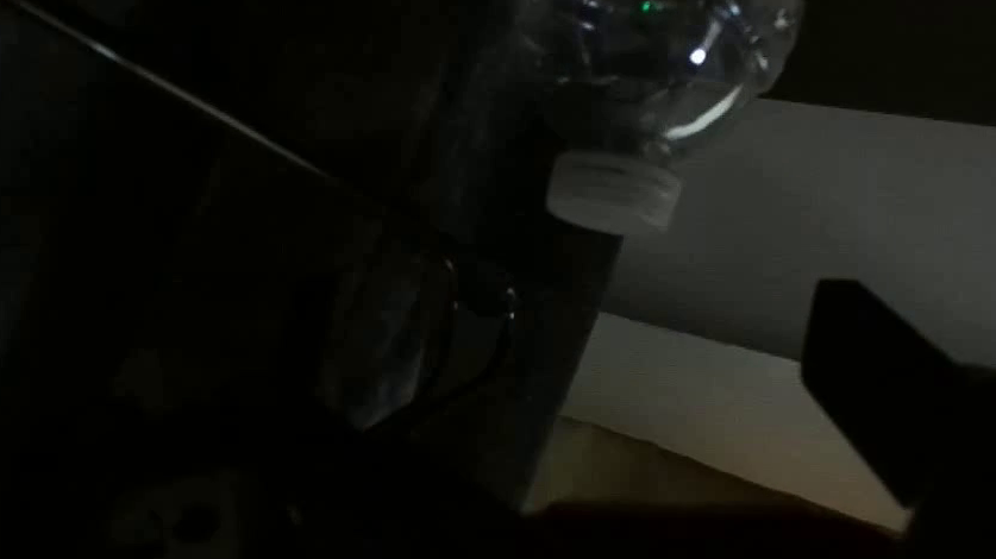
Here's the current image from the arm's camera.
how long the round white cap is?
~2.6 centimeters
